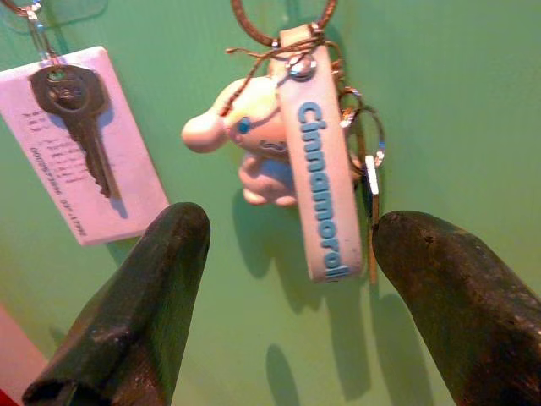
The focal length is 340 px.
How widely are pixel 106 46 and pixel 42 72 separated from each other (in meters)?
0.03

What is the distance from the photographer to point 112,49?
0.369 ft

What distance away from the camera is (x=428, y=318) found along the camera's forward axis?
79 mm

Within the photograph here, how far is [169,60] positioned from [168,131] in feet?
0.08

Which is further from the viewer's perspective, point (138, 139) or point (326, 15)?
point (138, 139)

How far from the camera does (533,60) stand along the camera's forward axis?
101mm

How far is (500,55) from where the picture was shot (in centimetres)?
10.2

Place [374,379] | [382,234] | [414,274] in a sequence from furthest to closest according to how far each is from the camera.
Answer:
[374,379] → [382,234] → [414,274]

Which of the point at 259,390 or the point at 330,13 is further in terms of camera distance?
the point at 259,390

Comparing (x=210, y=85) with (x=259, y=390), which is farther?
(x=259, y=390)

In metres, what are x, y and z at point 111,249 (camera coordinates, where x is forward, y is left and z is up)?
(0.159, 0.075, -0.023)

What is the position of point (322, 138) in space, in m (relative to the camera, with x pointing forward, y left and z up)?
(0.086, -0.013, 0.016)

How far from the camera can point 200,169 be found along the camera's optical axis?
128 millimetres

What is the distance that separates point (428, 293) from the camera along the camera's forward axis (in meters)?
0.08

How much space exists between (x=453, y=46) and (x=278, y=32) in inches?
2.11

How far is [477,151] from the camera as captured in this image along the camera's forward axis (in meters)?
0.12

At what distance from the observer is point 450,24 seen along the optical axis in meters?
0.10

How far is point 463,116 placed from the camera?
11.2cm

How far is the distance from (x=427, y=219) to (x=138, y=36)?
0.10 m

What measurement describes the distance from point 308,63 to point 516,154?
0.266 ft

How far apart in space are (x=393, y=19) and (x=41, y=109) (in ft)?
0.41

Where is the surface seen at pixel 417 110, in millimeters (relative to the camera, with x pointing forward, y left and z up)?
(112, -48, 30)

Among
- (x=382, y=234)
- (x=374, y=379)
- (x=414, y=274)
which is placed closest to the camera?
(x=414, y=274)
